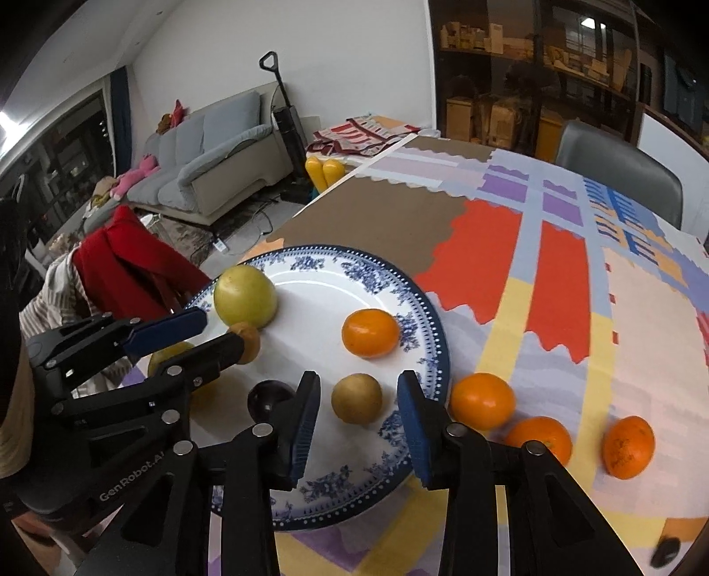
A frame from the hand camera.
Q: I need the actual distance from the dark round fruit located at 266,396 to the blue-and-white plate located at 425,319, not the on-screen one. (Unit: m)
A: 0.108 meters.
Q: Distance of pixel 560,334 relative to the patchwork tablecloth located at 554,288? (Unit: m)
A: 0.048 meters.
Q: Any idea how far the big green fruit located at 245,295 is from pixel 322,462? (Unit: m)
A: 0.116 meters.
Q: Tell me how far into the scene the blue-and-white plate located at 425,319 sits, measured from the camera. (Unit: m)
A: 0.174 meters.
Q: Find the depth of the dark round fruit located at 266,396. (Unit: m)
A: 0.137 meters.
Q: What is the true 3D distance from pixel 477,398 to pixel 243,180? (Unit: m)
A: 1.879 meters.
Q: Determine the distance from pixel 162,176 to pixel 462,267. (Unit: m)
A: 2.960 meters.
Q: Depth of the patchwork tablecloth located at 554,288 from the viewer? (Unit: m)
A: 0.192 meters.
